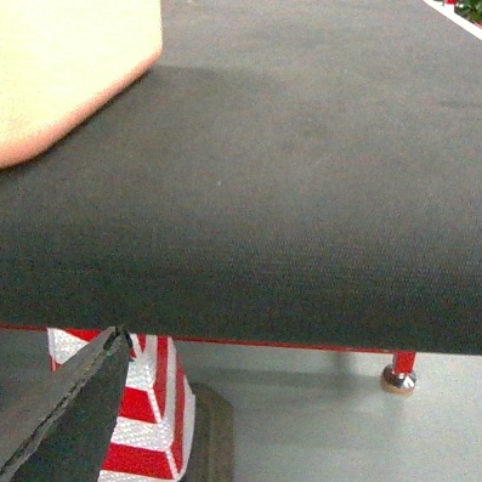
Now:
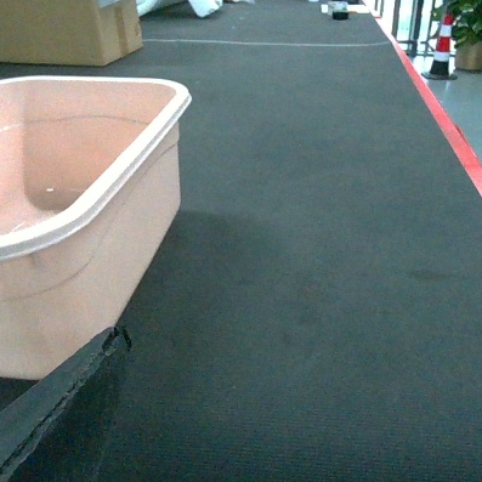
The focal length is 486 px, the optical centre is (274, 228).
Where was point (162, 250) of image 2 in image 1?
[136, 90]
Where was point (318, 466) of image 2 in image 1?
[332, 255]
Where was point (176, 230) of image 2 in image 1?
[156, 78]
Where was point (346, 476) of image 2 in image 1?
[372, 265]
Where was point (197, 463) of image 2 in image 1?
[164, 254]
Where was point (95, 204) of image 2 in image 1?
out of view
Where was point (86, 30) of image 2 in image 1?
out of view
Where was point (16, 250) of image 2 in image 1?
out of view
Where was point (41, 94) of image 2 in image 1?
out of view
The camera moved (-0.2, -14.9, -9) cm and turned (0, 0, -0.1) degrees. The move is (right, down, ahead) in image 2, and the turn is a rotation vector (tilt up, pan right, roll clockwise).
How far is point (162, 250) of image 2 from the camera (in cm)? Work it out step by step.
In image 1: (136, 90)
Lens distortion: small
Without the rotation = (136, 90) rotated by (0, 0, 0.1) degrees = (136, 90)
Shift in y = 90 − 250 = -160 px
Pixels from centre = 90 − 228 = -138 px
Depth = (focal length × move down − pixels from centre × move ahead) ÷ shift = (486 × (-14.9) − (-138) × (-9)) ÷ (-160) = (-7241.4 − 1242) ÷ (-160) = -8483.4 ÷ (-160) = 53.0 cm
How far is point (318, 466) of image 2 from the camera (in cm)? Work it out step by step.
In image 1: (332, 255)
Lens distortion: small
Without the rotation = (332, 255) rotated by (0, 0, 0.1) degrees = (332, 255)
Shift in y = 255 − 466 = -211 px
Pixels from centre = 255 − 228 = 27 px
Depth = (focal length × move down − pixels from centre × move ahead) ÷ shift = (486 × (-14.9) − 27 × (-9)) ÷ (-211) = (-7241.4 − (-243)) ÷ (-211) = -6998.4 ÷ (-211) = 33.2 cm
